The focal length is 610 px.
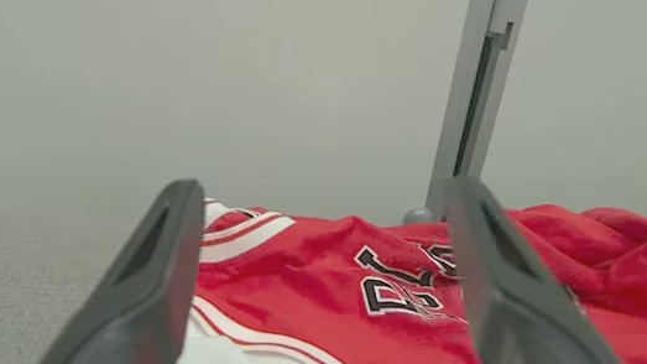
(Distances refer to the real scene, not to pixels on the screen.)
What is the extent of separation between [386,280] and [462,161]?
1.537 feet

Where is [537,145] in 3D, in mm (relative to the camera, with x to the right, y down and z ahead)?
(283, -48, 797)

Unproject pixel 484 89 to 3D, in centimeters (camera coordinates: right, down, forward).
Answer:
(20.5, -11.7, 76.6)

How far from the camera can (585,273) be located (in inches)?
15.62

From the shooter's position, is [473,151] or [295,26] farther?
[473,151]

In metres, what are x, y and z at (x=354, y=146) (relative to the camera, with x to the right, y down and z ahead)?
(0.040, -0.045, 0.779)

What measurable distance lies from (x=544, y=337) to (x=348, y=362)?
242 millimetres

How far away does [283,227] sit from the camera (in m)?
0.377

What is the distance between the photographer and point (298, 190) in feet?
2.623

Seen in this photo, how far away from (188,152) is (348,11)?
26.3 cm

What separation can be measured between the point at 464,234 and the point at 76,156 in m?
0.740

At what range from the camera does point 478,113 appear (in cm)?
78.2

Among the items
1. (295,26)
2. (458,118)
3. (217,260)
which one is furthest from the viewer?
(458,118)

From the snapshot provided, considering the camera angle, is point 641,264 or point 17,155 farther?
point 17,155

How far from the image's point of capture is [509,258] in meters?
0.088

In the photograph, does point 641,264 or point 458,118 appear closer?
point 641,264

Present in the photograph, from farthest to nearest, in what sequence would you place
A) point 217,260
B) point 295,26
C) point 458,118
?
1. point 458,118
2. point 295,26
3. point 217,260

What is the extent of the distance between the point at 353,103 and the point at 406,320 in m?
0.447

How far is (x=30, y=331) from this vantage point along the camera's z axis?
32.5 cm

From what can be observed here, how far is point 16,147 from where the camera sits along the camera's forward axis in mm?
747

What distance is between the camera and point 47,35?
2.272 feet

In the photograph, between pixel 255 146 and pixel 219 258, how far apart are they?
403mm

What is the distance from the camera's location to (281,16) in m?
0.703
